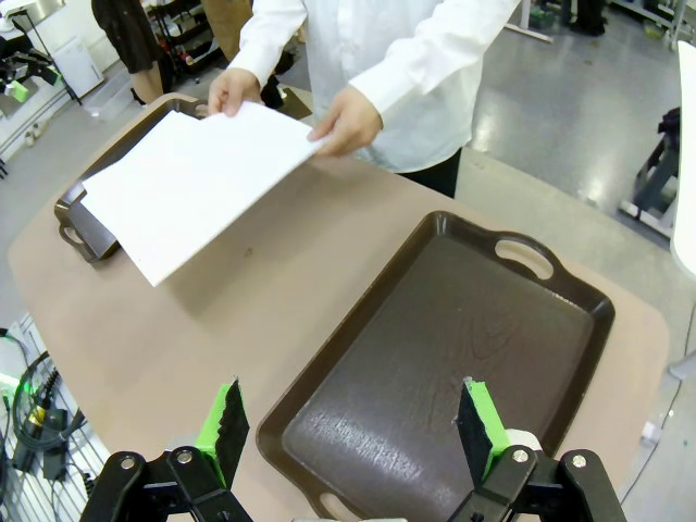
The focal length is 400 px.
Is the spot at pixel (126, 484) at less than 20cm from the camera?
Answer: Yes.
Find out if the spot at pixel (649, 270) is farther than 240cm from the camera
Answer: No.
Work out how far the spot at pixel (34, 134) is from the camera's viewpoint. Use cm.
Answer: Around 273.4cm.
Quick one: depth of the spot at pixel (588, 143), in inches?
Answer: Around 63.1in.
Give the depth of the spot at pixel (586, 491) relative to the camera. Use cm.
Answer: Around 6.8cm.
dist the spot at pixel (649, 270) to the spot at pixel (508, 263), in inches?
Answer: Around 49.3in.
